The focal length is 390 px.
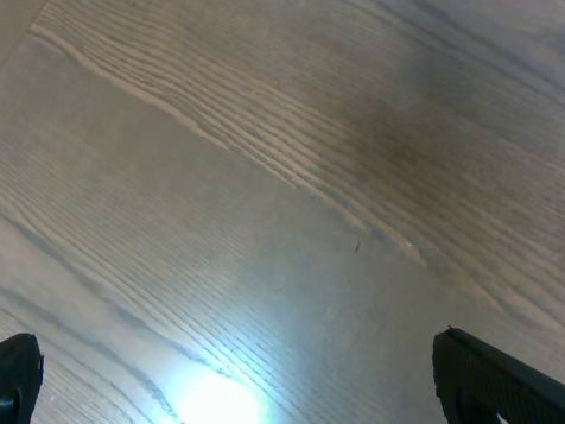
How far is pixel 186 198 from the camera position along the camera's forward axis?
0.386 metres

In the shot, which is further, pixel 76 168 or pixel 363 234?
pixel 76 168

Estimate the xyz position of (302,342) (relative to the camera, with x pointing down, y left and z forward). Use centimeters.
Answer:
(12.1, -1.7, 36.0)

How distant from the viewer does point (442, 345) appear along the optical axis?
9.5cm

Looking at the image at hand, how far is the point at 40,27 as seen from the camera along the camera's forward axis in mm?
426

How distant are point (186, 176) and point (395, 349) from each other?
0.849ft

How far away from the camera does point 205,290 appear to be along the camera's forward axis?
37.1 cm

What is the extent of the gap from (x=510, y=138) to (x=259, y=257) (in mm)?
262

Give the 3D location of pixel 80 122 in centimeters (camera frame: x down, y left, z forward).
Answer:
(-9.8, 22.3, 40.5)

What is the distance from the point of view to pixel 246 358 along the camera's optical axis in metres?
0.360

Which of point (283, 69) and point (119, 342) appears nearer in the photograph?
point (119, 342)

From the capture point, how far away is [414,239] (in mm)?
369

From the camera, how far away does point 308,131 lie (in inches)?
15.38

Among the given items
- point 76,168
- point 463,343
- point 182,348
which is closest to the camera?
point 463,343

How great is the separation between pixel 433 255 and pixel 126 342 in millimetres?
305

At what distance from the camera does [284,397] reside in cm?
35.3

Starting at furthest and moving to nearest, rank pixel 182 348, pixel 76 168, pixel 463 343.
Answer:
pixel 76 168, pixel 182 348, pixel 463 343

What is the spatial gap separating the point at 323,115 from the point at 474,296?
0.717 feet

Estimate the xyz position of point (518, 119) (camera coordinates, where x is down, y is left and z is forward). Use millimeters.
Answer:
(-87, -221, 382)

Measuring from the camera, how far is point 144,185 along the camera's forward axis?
39.0 centimetres

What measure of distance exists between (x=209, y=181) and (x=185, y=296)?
11.7cm

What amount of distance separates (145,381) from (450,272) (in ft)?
0.999

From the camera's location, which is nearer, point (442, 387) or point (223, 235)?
point (442, 387)
